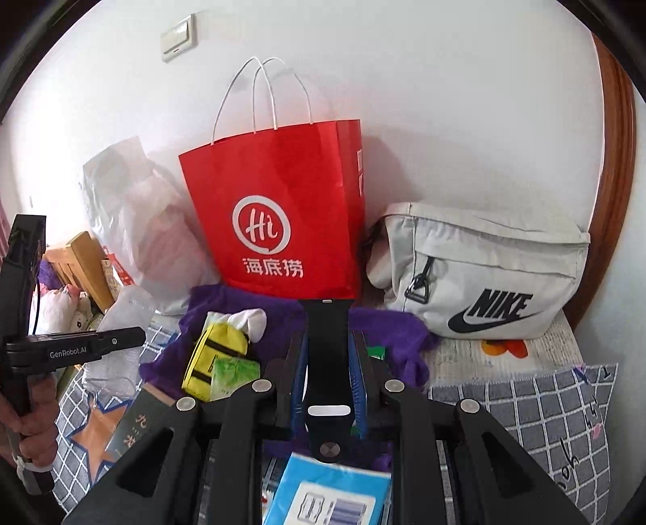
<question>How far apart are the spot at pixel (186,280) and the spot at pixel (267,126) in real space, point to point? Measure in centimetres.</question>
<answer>~28.6 cm</answer>
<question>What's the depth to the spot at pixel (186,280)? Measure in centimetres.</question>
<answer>~37.4 cm</answer>
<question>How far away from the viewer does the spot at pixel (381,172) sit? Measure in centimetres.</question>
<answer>~35.2 cm</answer>
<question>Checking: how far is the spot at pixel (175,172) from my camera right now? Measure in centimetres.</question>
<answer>~40.9 cm</answer>
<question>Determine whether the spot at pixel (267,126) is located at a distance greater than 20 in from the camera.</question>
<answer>no</answer>
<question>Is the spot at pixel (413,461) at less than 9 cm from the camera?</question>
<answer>yes</answer>
